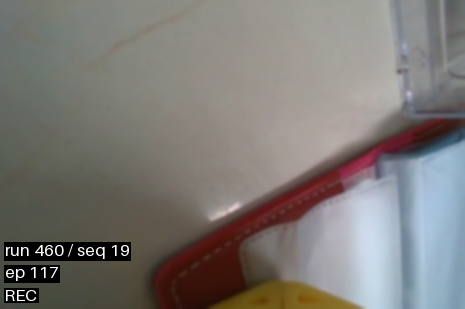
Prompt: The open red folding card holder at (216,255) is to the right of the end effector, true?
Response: no

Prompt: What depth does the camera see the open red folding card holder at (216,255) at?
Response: 7.7 cm

